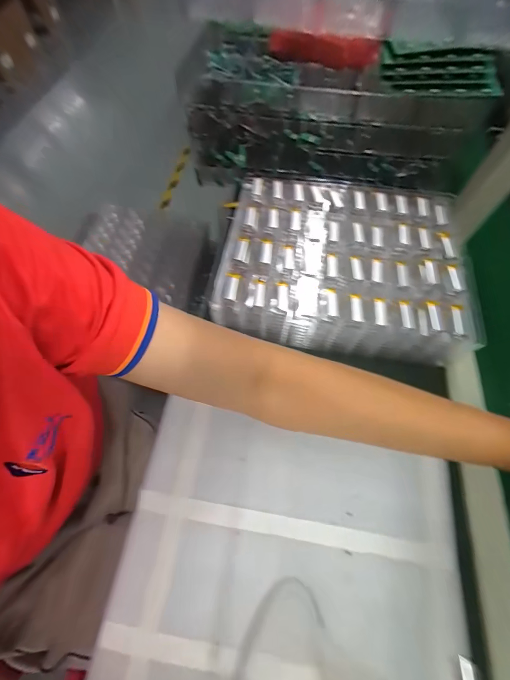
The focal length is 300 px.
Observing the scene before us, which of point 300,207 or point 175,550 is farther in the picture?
point 300,207

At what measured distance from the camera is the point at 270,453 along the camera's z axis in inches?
13.49

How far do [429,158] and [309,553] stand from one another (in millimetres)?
589

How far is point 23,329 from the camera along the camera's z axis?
0.161 meters

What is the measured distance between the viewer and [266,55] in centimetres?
49.6

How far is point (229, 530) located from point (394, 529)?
17.4 centimetres

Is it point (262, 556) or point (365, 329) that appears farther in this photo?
point (365, 329)

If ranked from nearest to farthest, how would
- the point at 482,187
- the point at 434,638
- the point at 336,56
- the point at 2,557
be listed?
1. the point at 2,557
2. the point at 434,638
3. the point at 482,187
4. the point at 336,56

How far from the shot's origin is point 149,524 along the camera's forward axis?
0.312 m

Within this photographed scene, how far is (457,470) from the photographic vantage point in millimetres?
336

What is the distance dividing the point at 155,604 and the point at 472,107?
0.713 meters

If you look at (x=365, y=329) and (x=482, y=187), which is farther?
(x=482, y=187)

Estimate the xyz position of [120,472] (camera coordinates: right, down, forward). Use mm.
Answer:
(-204, 200, 446)

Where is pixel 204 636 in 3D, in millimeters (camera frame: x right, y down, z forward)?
(-46, 273, 272)

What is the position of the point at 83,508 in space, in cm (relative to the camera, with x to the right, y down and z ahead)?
(-24.0, 23.6, 41.3)

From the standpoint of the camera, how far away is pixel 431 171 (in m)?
0.501

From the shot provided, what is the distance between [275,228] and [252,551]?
38.9cm

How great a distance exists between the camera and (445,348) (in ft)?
1.204

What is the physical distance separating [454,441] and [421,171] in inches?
18.33

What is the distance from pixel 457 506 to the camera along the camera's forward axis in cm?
31.9

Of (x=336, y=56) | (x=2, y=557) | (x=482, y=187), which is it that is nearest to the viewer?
(x=2, y=557)

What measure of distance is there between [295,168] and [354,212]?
15.9 cm

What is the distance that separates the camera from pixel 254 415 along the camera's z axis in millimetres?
279
